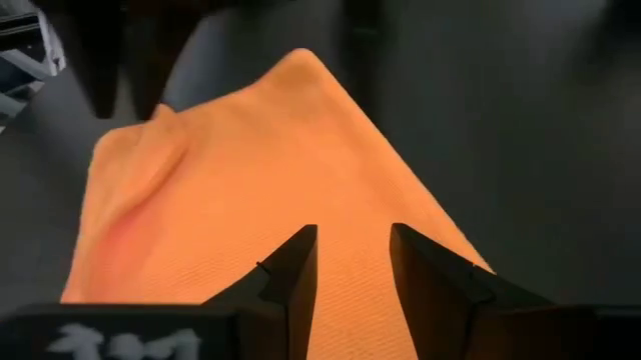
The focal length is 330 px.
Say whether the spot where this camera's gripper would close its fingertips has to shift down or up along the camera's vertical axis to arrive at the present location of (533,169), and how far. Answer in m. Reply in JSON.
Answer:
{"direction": "up", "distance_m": 0.025}

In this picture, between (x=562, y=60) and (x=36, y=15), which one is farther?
(x=36, y=15)

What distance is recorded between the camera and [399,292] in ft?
0.317

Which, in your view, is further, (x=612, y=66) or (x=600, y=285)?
(x=612, y=66)

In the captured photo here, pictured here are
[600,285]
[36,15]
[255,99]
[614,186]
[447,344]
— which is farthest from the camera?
[36,15]

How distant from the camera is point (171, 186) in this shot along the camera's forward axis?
0.670 ft

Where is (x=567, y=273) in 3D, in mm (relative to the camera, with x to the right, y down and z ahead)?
(105, 39, 138)

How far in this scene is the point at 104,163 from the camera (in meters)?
0.225

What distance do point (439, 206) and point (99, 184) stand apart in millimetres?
215

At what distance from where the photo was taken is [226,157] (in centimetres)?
21.2

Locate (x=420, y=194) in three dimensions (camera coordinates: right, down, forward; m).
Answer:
(0.052, 0.007, 0.173)

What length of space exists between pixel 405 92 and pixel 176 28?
0.153 m

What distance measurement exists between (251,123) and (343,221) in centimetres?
10.3

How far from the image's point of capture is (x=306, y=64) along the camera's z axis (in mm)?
242

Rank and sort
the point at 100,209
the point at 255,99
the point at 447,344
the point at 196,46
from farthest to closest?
the point at 196,46 > the point at 255,99 > the point at 100,209 > the point at 447,344

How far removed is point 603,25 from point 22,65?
1673 mm

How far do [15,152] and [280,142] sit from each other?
23.2cm

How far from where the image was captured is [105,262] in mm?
177

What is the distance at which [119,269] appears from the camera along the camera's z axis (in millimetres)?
174

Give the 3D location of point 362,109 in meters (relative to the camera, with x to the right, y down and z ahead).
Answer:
(0.028, -0.051, 0.226)

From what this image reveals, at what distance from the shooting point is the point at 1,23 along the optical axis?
1.505 feet

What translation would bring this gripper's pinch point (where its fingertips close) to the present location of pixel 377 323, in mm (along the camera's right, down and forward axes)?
(13, 42, 28)

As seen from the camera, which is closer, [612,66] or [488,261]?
[488,261]

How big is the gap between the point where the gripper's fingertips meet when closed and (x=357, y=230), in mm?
58

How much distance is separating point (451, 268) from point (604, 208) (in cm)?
13.3

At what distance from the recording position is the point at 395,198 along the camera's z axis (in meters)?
0.174

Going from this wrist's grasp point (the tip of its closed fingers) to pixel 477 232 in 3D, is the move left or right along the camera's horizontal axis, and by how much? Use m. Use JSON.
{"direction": "right", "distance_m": 0.064}
